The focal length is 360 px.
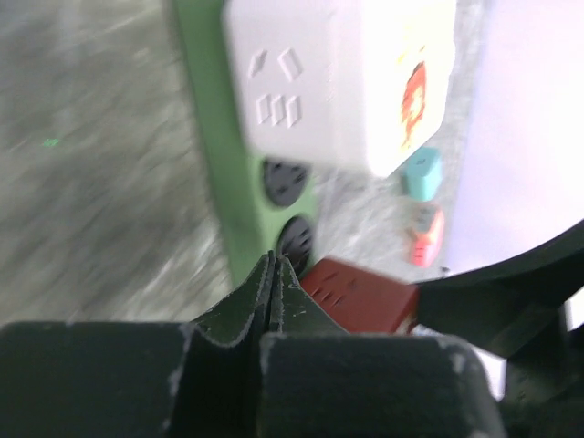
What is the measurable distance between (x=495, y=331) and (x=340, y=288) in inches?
3.38

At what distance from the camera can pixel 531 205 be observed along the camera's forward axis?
1.895 ft

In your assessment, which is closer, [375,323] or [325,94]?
[325,94]

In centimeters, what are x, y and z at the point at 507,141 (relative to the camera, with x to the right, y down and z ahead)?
(34.5, -12.6, 56.3)

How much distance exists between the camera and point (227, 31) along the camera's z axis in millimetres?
123

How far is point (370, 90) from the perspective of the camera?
0.11 m

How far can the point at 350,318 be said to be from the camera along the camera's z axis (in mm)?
167

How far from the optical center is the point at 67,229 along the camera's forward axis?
12.7cm

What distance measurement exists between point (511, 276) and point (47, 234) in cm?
19.3

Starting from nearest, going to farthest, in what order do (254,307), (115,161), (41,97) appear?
(254,307)
(41,97)
(115,161)

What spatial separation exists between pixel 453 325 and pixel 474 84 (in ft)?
1.49

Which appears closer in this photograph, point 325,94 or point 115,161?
point 325,94

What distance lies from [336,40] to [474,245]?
65.4cm

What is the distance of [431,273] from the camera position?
0.62 m

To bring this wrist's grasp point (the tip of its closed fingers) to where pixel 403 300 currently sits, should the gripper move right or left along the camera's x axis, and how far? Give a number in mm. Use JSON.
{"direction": "right", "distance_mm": 61}

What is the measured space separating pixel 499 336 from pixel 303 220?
12.1cm

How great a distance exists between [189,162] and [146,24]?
56mm

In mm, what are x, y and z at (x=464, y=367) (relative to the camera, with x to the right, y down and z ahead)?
(15, 13, 31)

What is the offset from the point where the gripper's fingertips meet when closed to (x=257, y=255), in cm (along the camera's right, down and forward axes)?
(-1.1, 0.0, 3.1)

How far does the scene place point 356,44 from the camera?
101 millimetres

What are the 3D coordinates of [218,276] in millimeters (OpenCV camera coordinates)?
(-39, 30, 195)

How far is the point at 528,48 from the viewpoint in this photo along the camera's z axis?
1.660ft

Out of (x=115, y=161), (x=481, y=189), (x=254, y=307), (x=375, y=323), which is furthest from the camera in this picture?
(x=481, y=189)

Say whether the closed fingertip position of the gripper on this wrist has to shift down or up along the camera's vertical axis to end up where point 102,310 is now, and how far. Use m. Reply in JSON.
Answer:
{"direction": "down", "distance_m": 0.019}

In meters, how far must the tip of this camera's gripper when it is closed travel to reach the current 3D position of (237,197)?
0.04

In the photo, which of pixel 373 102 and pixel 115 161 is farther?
pixel 115 161

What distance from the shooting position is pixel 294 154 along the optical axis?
133 mm
